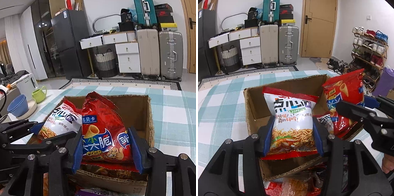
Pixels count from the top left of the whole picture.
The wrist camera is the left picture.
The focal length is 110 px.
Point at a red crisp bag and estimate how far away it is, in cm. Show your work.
Pixel: (102, 126)
Endpoints: (82, 128), (124, 126)
Apparent size = sqrt((124 - 82)^2 + (128 - 126)^2) = 42 px
Real size ≈ 4.4 cm
Depth = focal length * real size / apparent size = 110 * 4.4 / 42 = 11.5 cm
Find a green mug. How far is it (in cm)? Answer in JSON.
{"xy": [39, 94], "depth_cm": 75.9}
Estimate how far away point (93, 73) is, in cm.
223.4
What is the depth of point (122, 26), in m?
1.457
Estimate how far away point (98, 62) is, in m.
1.980
